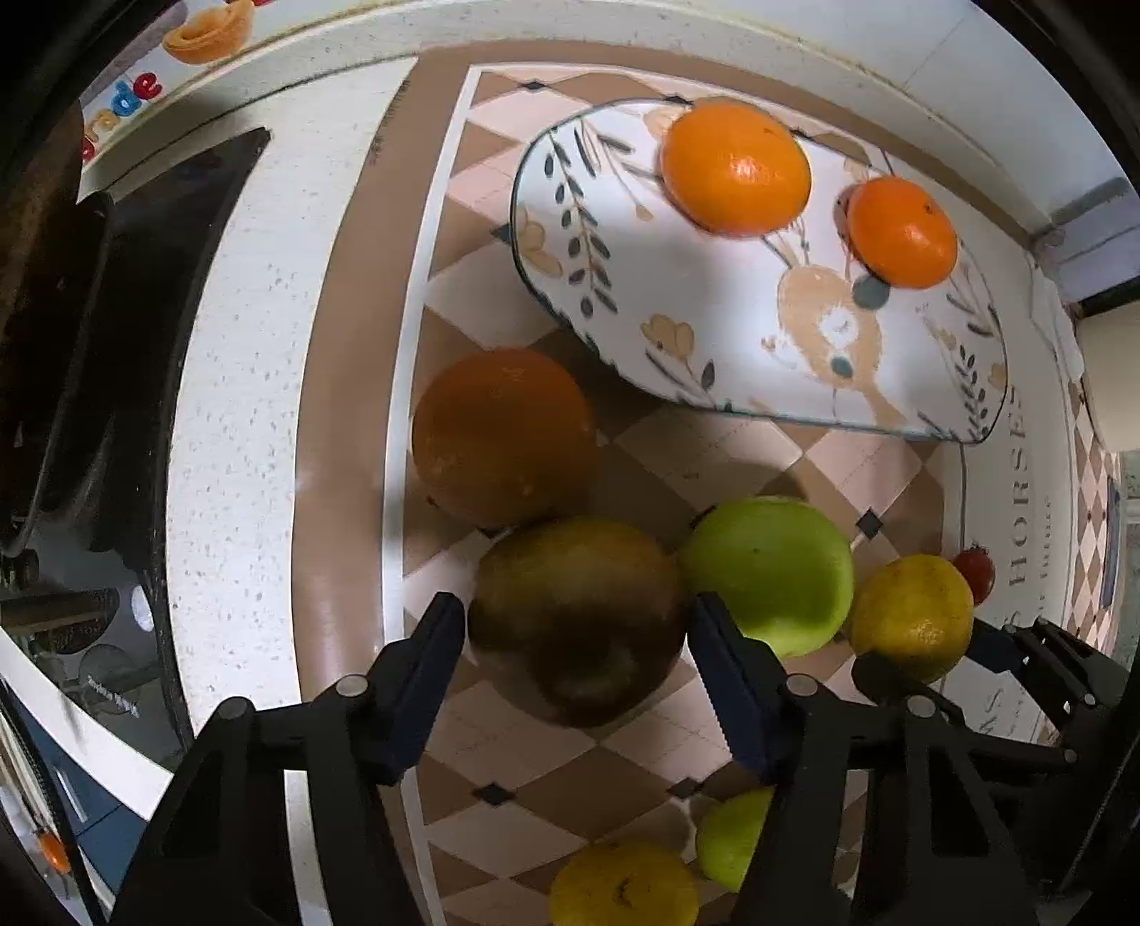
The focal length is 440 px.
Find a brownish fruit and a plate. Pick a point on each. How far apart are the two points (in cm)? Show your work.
Brownish fruit: at (504, 445), depth: about 10.8 cm
Plate: at (774, 326), depth: about 16.1 cm
Difference across the image: about 11.6 cm
Depth difference = 16.1 - 10.8 = 5.3 cm
Straight-line distance = sqrt(difference across the image^2 + depth difference^2) = sqrt(11.6^2 + 5.3^2) = 12.8 cm
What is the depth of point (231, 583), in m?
0.146
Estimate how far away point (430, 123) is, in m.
0.164
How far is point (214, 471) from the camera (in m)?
0.149
